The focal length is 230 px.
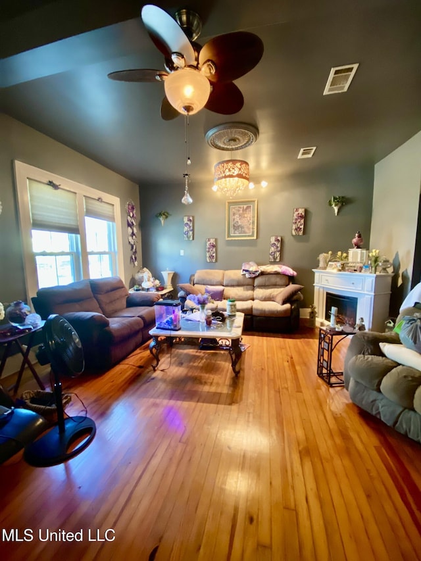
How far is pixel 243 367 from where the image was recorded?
261 cm

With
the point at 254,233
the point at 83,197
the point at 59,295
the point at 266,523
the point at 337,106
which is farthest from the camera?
the point at 254,233

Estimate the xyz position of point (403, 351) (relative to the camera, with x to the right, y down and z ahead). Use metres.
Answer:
(1.43, 0.53, 1.69)

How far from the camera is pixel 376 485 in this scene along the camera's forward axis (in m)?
1.27

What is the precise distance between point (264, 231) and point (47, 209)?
138 inches

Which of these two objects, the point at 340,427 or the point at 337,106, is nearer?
the point at 340,427

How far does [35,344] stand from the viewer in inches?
102

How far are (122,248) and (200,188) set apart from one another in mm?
1980

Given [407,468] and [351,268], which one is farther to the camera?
[351,268]

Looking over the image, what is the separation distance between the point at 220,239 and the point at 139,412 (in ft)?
11.6

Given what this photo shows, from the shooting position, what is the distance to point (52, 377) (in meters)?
2.40

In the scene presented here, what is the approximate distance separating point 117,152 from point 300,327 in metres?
4.06

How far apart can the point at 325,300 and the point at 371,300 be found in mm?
880

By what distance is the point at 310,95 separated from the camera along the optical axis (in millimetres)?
2029

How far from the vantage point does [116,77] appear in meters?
1.38

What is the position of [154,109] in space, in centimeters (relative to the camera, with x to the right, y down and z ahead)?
(-54, -166, 221)

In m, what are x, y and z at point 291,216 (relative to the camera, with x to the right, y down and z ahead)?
(1.54, -1.22, 4.35)

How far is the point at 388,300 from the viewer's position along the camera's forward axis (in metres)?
3.26

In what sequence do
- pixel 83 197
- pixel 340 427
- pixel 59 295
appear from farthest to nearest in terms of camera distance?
pixel 83 197 → pixel 59 295 → pixel 340 427

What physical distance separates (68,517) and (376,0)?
2999mm

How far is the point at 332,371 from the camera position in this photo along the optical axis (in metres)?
2.41

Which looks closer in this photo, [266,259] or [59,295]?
[59,295]

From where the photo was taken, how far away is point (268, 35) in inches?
56.4
